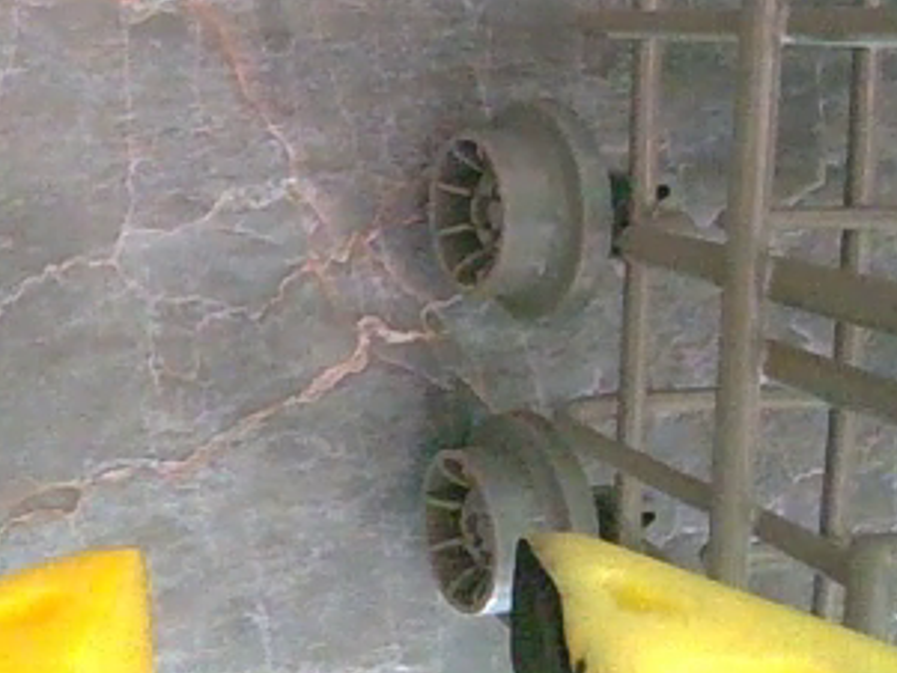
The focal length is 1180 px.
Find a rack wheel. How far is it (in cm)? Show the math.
Location: (520, 186)
Edge pixels: (501, 111), (542, 315)
Size in the image = sqrt((542 - 501)**2 + (315 - 111)**2) = 208 px
Actual size ~ 3.3 cm
Depth = focal length * actual size / size in the image = 1180 * 3.3 / 208 = 18.7 cm
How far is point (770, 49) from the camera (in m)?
0.13
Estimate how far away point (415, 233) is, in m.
0.20
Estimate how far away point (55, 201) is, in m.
0.18
